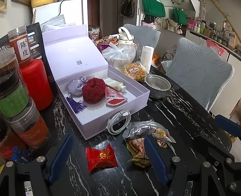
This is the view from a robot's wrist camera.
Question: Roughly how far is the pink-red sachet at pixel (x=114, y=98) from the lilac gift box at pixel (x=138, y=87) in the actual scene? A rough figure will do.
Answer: Approximately 87 mm

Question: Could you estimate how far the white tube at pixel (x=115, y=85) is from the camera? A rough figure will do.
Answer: Approximately 410 mm

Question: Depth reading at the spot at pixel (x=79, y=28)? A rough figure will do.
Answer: Approximately 463 mm

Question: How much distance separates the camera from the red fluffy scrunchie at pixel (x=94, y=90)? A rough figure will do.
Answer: Approximately 338 mm

